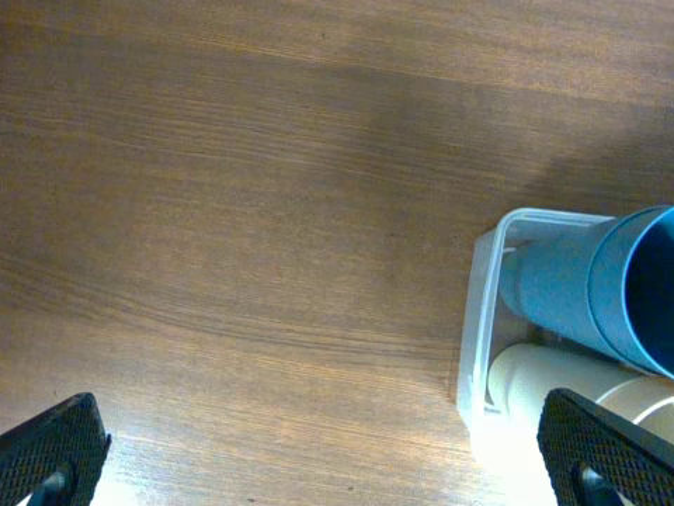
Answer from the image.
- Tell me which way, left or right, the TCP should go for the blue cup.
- Right.
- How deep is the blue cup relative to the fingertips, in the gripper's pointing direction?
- About 18.8 cm.
